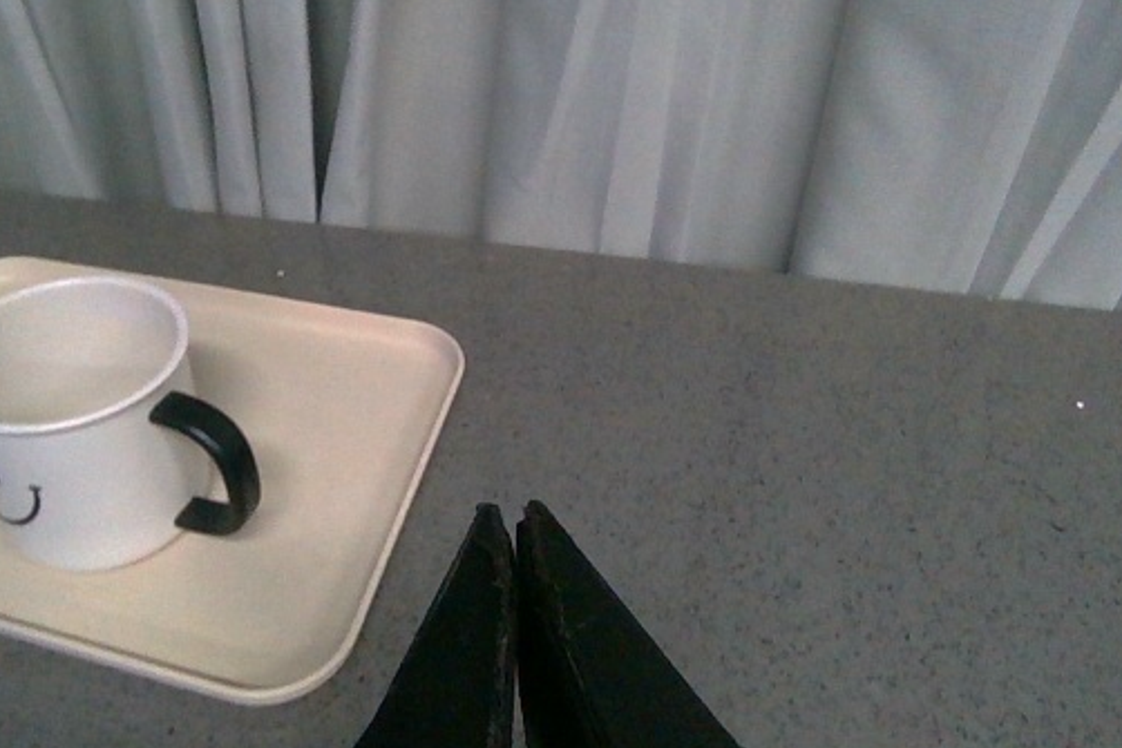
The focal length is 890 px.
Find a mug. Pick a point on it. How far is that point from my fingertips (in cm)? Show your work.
Where the fingertips would meet: at (510, 529), depth: about 10.0 cm
Mug: at (61, 380), depth: about 37.6 cm
Forward = object depth - fingertip depth = 37.6 - 10.0 = 27.6 cm
Right of the fingertips: about -16.9 cm
Down from the fingertips: about -0.1 cm
Straight-line distance = sqrt(forward^2 + right^2 + down^2) = sqrt(27.6^2 + (-16.9)^2 + (-0.1)^2) = 32.4 cm
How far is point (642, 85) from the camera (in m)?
0.470
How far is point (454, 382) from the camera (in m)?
0.446
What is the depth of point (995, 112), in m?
0.432
